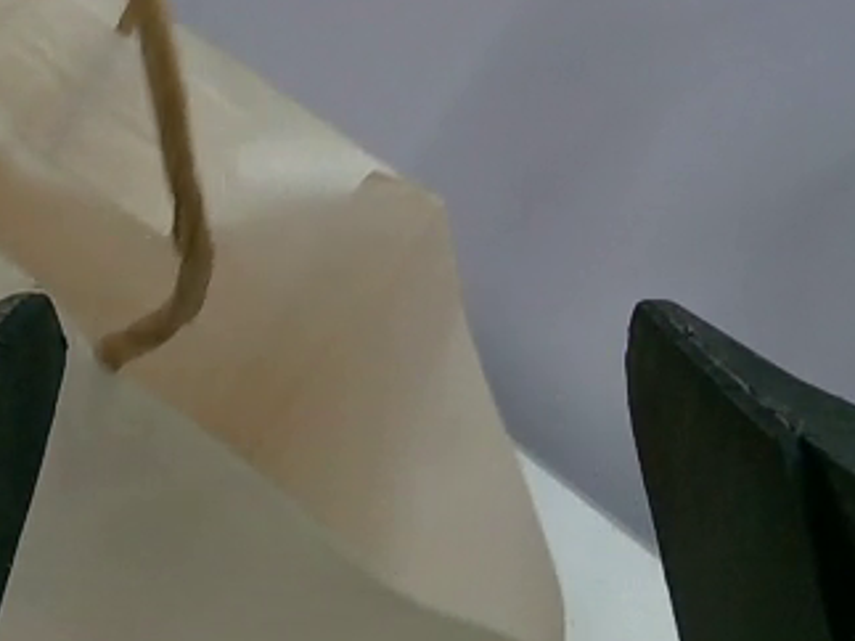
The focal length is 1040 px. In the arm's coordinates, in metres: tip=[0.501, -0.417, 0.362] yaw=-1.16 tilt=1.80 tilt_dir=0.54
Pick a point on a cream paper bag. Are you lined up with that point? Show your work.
Cream paper bag: at (284, 584)
Spot straight below the gripper: (214, 490)
Gap right in the image: about 0.017 m
Gap up in the image: about -0.009 m
Image right, in the arm's axes = (cos(yaw), sin(yaw)) = (cos(-1.16), sin(-1.16)) = (0.399, -0.917)
Image up, in the arm's axes = (-sin(yaw), cos(yaw)) = (0.917, 0.399)
Move = gap right * image right + gap up * image up = 0.017 * (0.399, -0.917) + (-0.009) * (0.917, 0.399) = (-0.001, -0.019) m
New position = tip + move = (0.501, -0.417) + (-0.001, -0.019) = (0.500, -0.436) m
Length of the move = sqrt((-0.001)^2 + (-0.019)^2) = 0.019 m
Lined up (within 0.02 m)? 0.019 < 0.02, so yes
